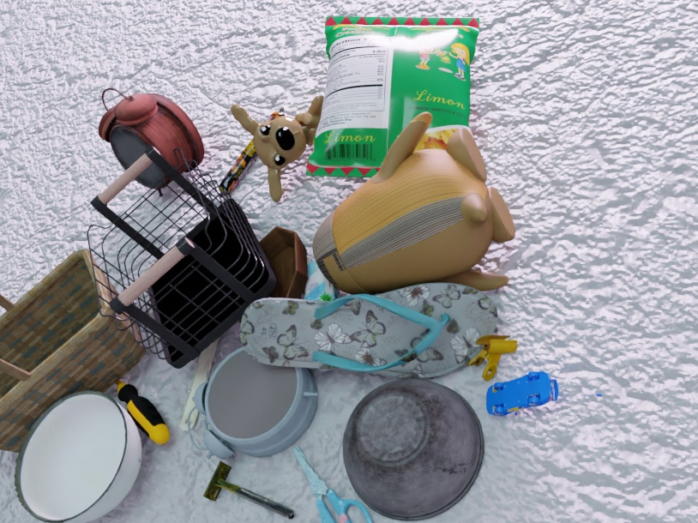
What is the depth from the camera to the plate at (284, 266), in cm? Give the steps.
Opposite edges: (279, 226), (293, 298)
Physical size across the view ≈ 8.5 cm
Size in pixels = √((293 - 279)² + (298 - 226)²) = 73 px
Focal length ≈ 790 px
Distance = focal length · physical size / size in pixels = 790 · 8.5 / 73 = 92.0 cm
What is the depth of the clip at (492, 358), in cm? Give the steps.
Opposite edges: (516, 340), (483, 379)
Physical size across the view ≈ 5.1 cm
Size in pixels = √((516 - 483)² + (379 - 340)²) = 51 px
Distance = focal length · physical size / size in pixels = 790 · 5.1 / 51 = 79.0 cm
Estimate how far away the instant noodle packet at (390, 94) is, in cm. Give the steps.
Opposite edges: (308, 174), (476, 20)
Physical size across the view ≈ 27.5 cm
Size in pixels = √((476 - 308)² + (174 - 20)²) = 228 px
Distance = focal length · physical size / size in pixels = 790 · 27.5 / 228 = 95.3 cm
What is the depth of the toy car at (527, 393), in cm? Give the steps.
Opposite edges: (485, 402), (558, 383)
Physical size across the view ≈ 7.3 cm
Size in pixels = √((558 - 485)² + (402 - 383)²) = 75 px
Distance = focal length · physical size / size in pixels = 790 · 7.3 / 75 = 76.9 cm
